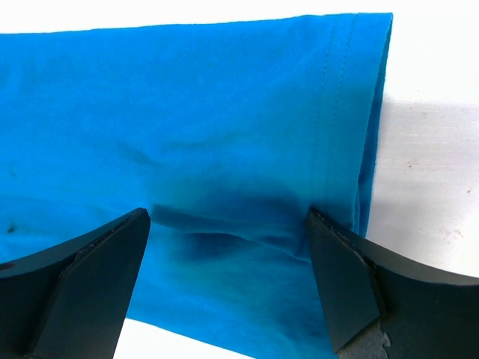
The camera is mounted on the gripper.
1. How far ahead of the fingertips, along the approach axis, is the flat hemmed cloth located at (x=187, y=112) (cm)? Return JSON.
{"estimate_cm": 3.8}
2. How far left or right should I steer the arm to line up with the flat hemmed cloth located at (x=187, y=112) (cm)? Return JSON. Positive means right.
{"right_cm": -2.0}
